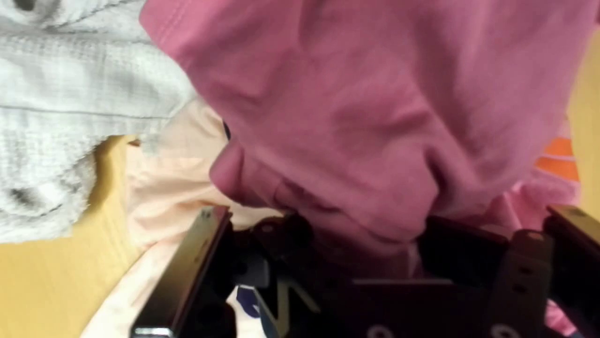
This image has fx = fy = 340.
Relative to the camera, pixel column 524, row 268 sits at a depth of 91 millimetres.
In camera coordinates, pixel column 48, row 240 has a depth of 275 millimetres.
The Euclidean distance from pixel column 66, row 229 to pixel column 141, row 151 measures 86 millimetres.
Pixel column 186, row 172 sits 247 millimetres from the camera.
The segment joining pixel column 138, row 142 and pixel column 524, row 268 has a length of 247 millimetres.
Pixel column 141, row 151 lies at roughly 251 millimetres from the camera.
Pixel column 72, row 248 lies at roughly 278 millimetres from the camera.
